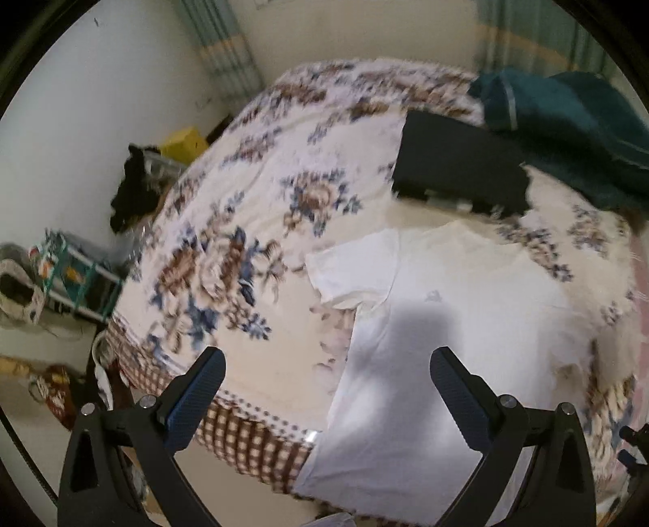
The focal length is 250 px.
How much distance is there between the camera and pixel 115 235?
1072 millimetres

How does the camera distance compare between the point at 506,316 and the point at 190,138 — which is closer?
the point at 506,316

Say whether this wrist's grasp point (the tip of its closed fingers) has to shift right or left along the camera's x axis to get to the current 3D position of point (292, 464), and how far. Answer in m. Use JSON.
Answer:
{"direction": "left", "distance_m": 0.056}

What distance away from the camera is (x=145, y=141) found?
1.176 metres

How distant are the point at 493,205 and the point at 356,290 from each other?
0.315 m

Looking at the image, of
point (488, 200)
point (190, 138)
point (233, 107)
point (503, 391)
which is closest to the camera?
point (503, 391)

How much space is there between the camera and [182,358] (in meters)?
0.468

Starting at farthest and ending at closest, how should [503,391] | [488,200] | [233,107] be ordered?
1. [233,107]
2. [488,200]
3. [503,391]

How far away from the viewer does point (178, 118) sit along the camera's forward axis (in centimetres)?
132.1

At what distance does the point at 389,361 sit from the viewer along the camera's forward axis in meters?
0.368

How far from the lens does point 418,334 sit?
37.7cm

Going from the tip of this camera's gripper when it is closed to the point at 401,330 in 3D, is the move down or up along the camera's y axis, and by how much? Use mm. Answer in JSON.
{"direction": "down", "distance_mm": 55}

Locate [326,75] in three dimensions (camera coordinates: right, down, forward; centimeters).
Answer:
(0.0, -92.8, 88.6)

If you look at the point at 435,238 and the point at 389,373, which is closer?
the point at 389,373

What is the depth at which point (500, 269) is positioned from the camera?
391 mm

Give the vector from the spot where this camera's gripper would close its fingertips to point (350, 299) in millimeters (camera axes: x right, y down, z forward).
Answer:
(42, 7, 290)

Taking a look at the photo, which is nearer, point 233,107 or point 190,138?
point 190,138

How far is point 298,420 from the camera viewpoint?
35.9 centimetres

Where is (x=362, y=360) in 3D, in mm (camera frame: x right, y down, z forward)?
(58, 137, 378)

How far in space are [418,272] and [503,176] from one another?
0.985ft

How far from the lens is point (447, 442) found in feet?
0.869

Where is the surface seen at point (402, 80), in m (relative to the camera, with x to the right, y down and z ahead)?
(0.301, -0.763, 0.722)

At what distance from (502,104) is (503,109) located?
18mm

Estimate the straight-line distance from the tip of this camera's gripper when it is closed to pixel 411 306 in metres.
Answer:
0.305

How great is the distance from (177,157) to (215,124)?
607 mm

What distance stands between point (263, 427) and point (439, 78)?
1.228 meters

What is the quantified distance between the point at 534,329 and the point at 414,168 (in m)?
0.390
